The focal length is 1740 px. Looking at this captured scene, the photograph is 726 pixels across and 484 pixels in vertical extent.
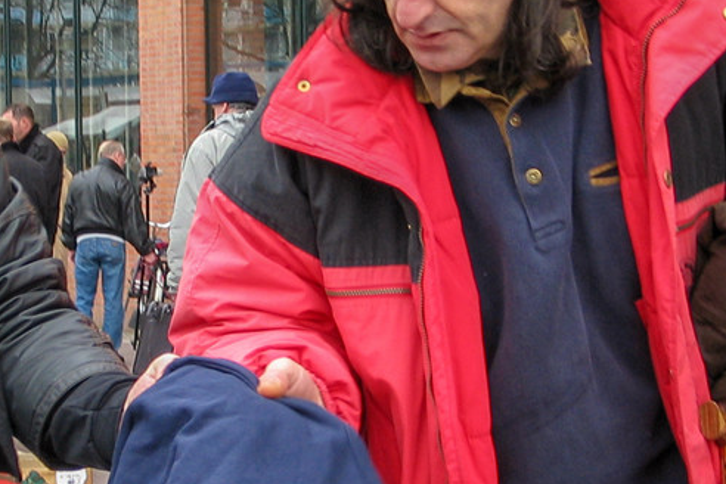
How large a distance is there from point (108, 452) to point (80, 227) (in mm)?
11746

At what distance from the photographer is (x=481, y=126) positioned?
8.11 ft

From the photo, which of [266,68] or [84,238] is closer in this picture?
[84,238]

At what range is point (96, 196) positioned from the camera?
44.9 ft

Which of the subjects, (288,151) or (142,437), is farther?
(288,151)

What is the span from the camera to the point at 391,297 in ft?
7.79

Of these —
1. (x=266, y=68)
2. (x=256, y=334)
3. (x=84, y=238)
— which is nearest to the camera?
(x=256, y=334)

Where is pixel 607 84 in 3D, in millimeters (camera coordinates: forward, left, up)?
(2485, -338, 217)

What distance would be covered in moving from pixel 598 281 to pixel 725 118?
1.00 ft

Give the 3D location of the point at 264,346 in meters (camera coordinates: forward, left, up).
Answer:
(2.26, 0.13, -0.14)

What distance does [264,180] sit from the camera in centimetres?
242

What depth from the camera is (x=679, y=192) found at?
2471 millimetres

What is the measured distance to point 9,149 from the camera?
13.3 metres

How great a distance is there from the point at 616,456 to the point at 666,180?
1.27 feet

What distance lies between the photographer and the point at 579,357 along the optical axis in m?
2.41

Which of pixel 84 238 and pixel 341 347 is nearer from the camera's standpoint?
pixel 341 347

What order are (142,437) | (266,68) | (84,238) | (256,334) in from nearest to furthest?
(142,437) → (256,334) → (84,238) → (266,68)

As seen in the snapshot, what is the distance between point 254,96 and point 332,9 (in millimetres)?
7385

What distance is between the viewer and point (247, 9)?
17.7 metres

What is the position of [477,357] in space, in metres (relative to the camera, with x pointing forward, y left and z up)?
(2.38, -0.15, -0.16)

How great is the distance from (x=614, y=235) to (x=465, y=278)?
0.75ft

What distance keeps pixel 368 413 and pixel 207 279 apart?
293mm

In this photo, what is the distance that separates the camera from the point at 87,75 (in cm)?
2016
